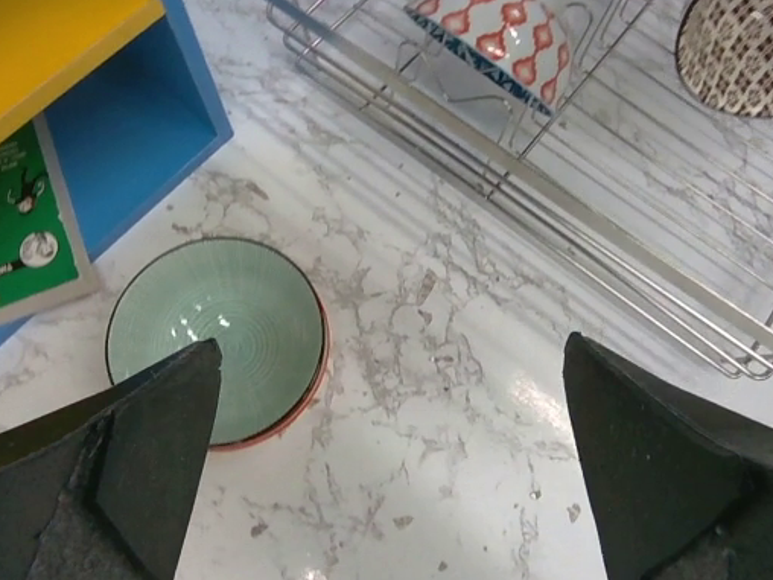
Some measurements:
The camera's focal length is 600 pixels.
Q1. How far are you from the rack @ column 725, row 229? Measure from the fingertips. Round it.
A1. Close to 37 centimetres.

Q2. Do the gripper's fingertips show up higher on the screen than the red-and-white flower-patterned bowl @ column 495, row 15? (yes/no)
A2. No.

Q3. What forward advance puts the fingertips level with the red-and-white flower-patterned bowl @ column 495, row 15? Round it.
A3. 24 centimetres in the pointing direction.

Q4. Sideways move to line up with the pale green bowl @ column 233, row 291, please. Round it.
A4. 10 centimetres to the left or so.

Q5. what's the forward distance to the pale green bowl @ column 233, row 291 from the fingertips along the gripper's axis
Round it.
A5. 14 centimetres or so.

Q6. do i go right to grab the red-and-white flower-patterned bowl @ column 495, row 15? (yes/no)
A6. Yes

